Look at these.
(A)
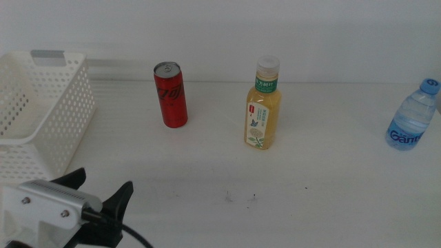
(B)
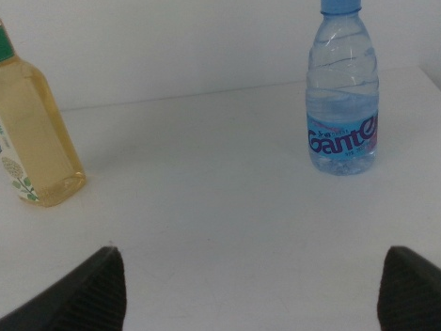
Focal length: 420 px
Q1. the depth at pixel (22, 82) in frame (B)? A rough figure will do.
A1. 383 mm.

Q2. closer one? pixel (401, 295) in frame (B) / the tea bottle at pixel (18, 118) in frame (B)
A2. Pixel (401, 295) in frame (B).

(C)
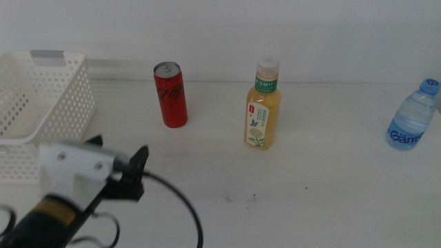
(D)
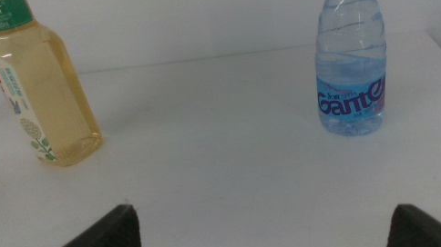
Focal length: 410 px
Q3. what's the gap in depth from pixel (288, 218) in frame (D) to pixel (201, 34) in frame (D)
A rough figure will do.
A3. 291 mm.

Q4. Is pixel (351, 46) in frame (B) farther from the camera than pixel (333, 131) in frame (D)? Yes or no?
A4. No.

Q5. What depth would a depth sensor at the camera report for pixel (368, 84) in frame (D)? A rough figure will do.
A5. 372 mm.

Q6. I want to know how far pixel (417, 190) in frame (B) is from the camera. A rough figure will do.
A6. 373 mm.

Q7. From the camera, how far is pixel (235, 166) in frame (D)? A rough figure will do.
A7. 393 mm.

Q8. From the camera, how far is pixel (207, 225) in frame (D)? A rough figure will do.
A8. 332 mm.

